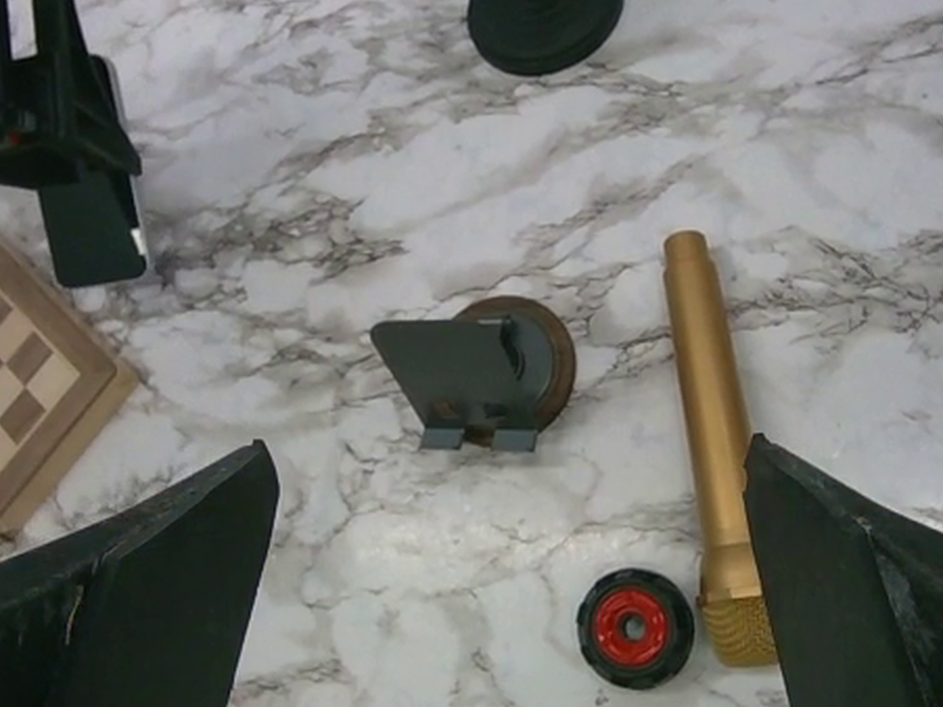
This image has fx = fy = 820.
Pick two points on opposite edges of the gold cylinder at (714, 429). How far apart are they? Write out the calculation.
Physical span: about 23.1 cm
Opposite edges: (692, 233), (741, 666)
Apparent span = sqrt((741 - 692)^2 + (666 - 233)^2) = 436 px
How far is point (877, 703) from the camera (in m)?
0.09
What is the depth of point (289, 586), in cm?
49.6
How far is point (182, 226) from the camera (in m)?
0.61
